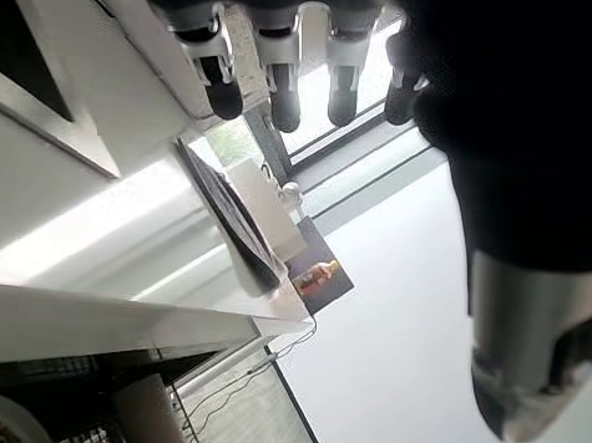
The z-distance from the camera to the surface at x=246, y=176 is one hundred ten centimetres.
Relative to the camera, the surface at x=527, y=366 sits at a depth of seven centimetres.
Measured from the camera, the surface at x=289, y=36 is thirteen centimetres away.
The camera is separated from the surface at x=374, y=15 by eleven centimetres.
When the surface at x=193, y=117 and the surface at x=505, y=391 are compared by distance to the camera, the closer is the surface at x=505, y=391.
In this image, the depth of the surface at x=480, y=357 is roughly seven centimetres.
